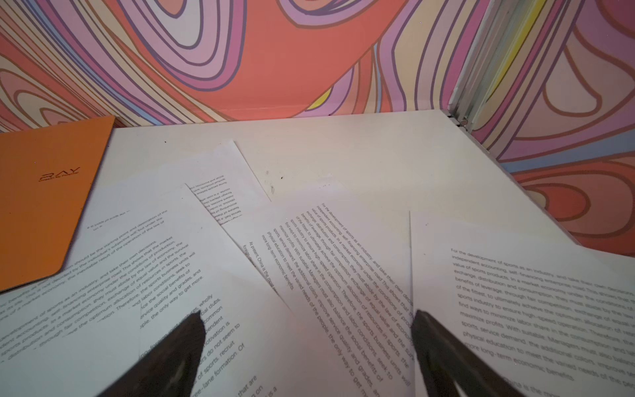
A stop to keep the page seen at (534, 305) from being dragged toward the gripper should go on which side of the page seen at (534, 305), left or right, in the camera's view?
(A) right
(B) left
(B) left

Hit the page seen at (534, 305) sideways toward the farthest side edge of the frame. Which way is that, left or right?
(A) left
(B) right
(A) left

